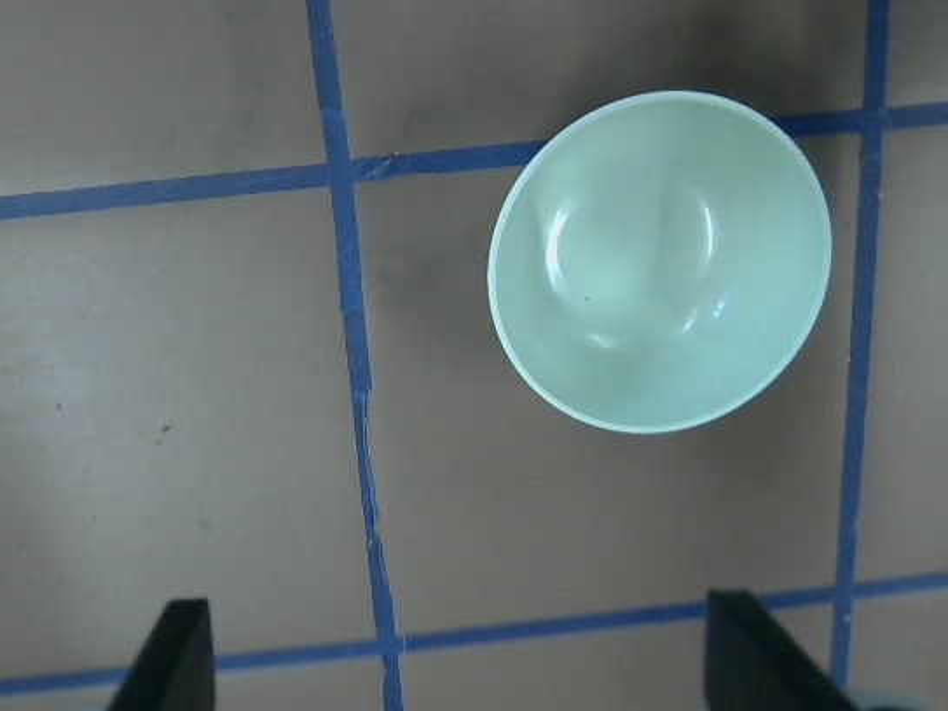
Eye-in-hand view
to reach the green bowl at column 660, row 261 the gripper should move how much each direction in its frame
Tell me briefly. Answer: That's 10.9cm to the right, 6.1cm up and 21.6cm forward.
